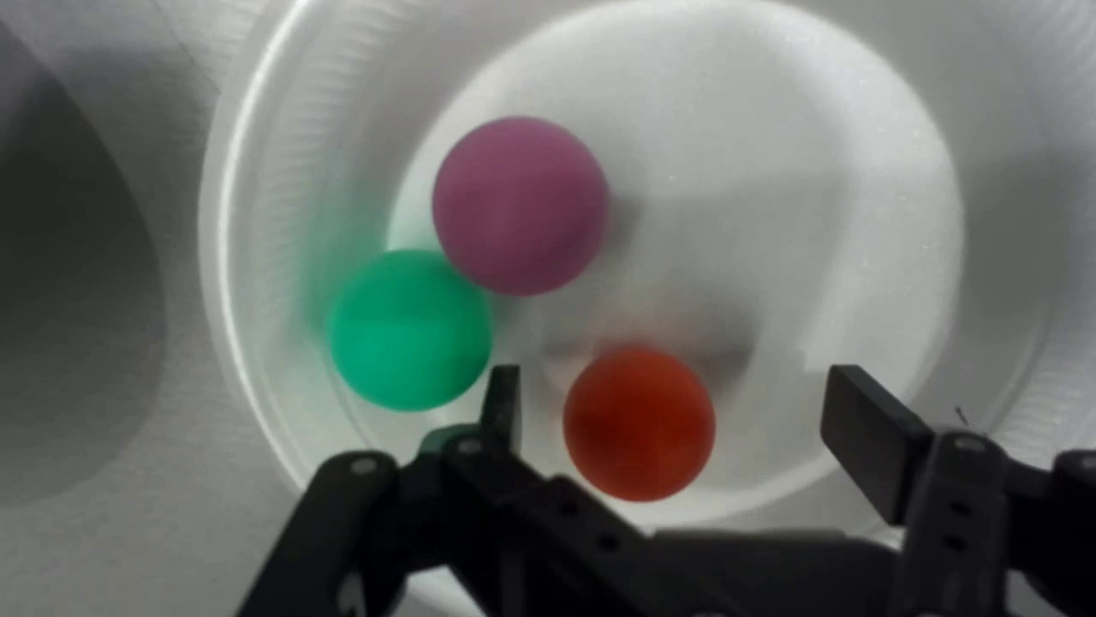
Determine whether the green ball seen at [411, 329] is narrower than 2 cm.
Nope.
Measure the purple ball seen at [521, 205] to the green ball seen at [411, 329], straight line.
3.9 cm.
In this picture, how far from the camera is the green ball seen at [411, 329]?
14.8 cm.
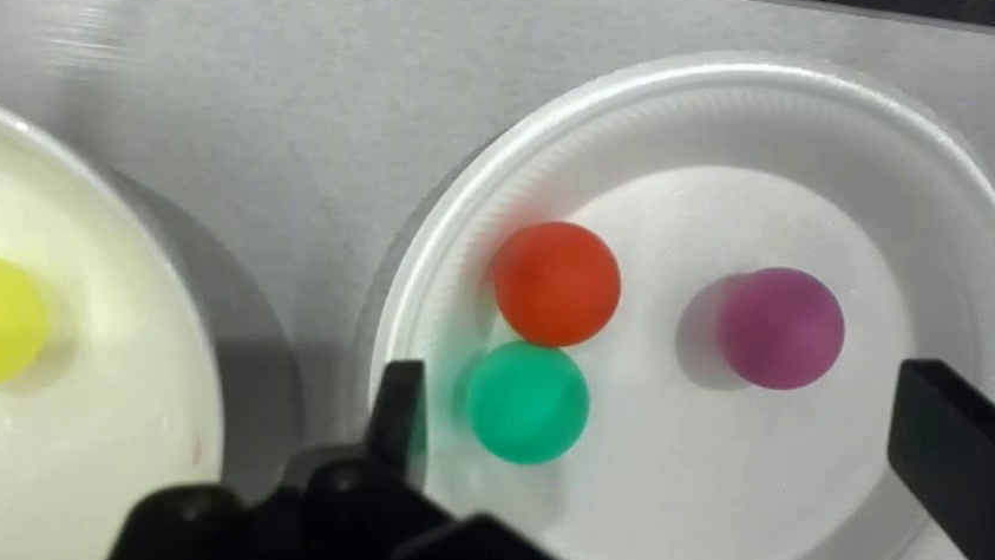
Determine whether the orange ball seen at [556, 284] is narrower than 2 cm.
Nope.
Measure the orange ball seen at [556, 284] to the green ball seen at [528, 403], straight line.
3.9 cm.
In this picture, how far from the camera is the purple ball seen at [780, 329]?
27.7 cm.
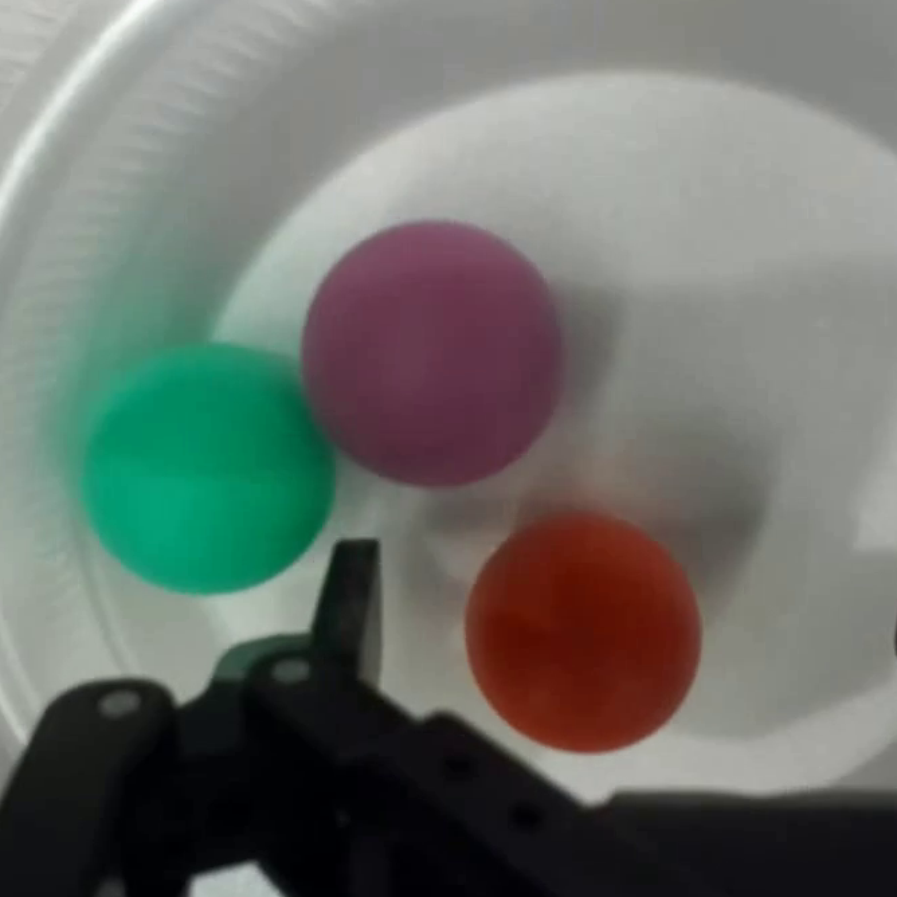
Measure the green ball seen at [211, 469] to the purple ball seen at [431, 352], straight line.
4.1 cm.
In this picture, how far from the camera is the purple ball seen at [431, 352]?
14.0 cm.
